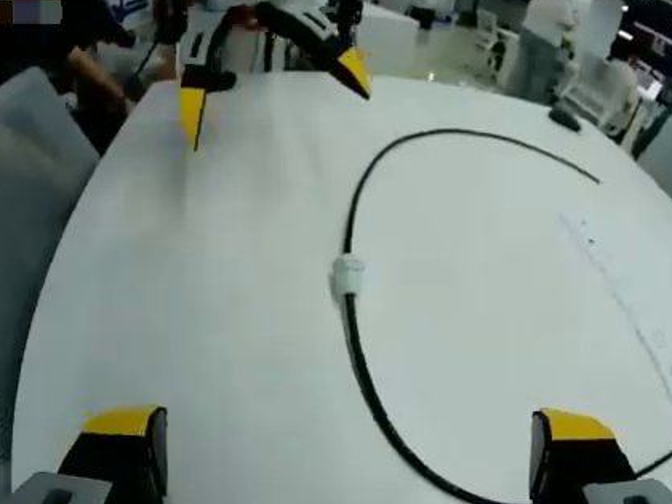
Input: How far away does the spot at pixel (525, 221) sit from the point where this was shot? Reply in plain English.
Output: The spot at pixel (525, 221) sits about 14.3 inches away.
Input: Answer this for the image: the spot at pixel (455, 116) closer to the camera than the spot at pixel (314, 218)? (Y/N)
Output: N
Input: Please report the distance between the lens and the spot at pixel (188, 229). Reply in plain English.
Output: Somewhere near 11.2 inches.
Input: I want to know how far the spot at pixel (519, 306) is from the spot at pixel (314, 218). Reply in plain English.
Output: approx 8.1 inches
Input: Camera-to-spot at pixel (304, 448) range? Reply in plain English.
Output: The camera is 6.8 inches from the spot at pixel (304, 448).
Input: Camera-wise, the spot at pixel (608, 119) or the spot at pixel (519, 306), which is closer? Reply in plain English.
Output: I'd say the spot at pixel (519, 306).
